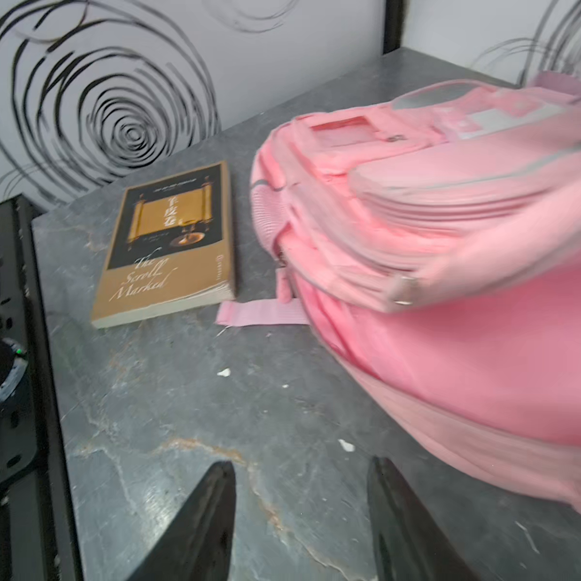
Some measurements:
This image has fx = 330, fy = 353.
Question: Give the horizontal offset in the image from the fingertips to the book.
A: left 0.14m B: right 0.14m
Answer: A

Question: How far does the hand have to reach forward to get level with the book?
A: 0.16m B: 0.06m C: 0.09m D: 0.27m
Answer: D

